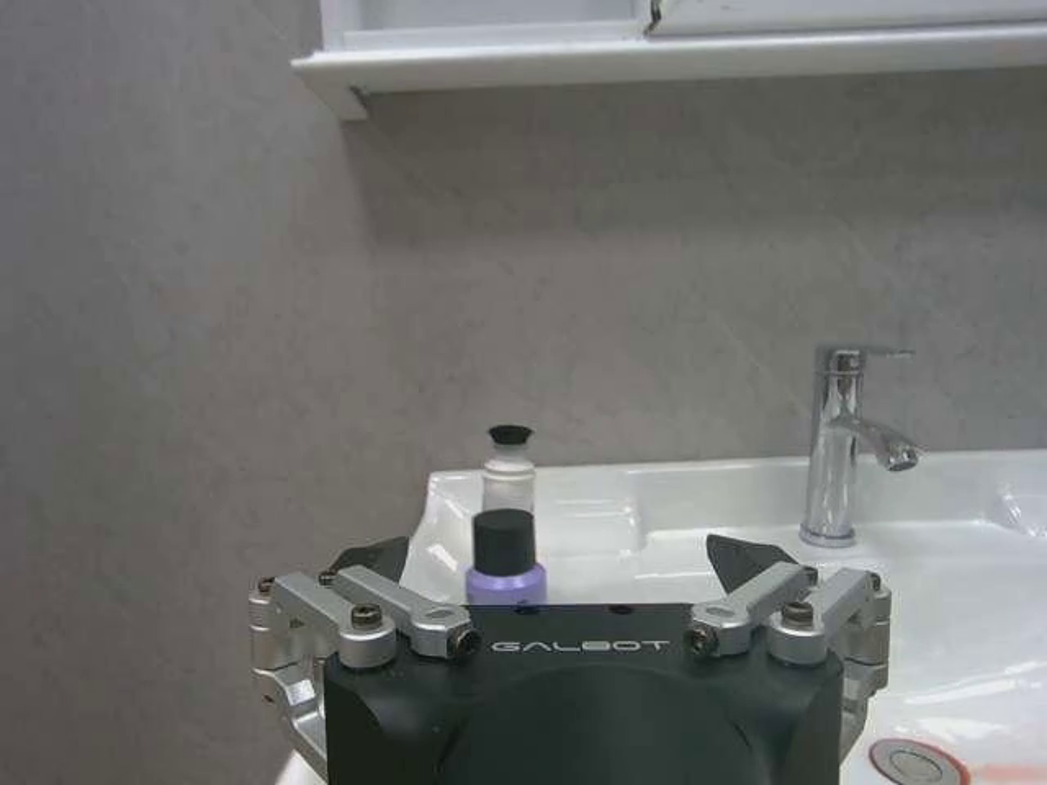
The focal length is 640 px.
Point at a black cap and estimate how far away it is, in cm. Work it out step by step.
Position in the image: (503, 532)
Edge pixels: (504, 509), (504, 574)
Size in pixels = 574 − 509 = 65 px
Actual size ≈ 3.5 cm
Depth = focal length × actual size ÷ size in pixels = 640 × 3.5 ÷ 65 = 34.5 cm
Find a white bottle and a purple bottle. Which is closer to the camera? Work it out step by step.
White bottle: at (507, 470), depth ≈ 45.9 cm
Purple bottle: at (507, 576), depth ≈ 33.7 cm
Comparison: 33.7 < 45.9
Closer: purple bottle
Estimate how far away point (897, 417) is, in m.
0.677
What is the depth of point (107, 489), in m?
0.694
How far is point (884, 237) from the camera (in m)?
0.653
